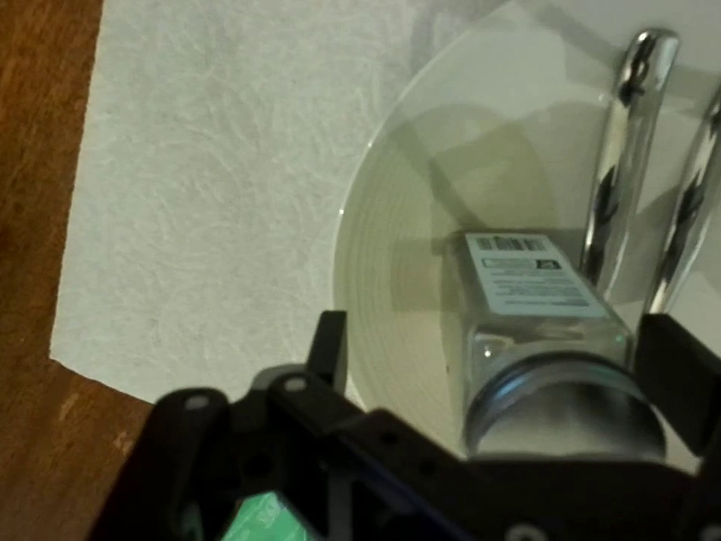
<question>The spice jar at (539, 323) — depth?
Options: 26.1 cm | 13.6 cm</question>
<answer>13.6 cm</answer>
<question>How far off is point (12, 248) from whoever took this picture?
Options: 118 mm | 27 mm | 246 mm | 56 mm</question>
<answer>246 mm</answer>
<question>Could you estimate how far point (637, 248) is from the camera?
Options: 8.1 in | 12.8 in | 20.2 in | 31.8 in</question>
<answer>8.1 in</answer>
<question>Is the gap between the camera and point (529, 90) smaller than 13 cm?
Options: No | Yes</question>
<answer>No</answer>
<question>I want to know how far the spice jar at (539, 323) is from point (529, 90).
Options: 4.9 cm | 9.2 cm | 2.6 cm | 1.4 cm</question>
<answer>9.2 cm</answer>
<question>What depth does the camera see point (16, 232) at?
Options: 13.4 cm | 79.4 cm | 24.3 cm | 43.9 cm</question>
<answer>24.3 cm</answer>
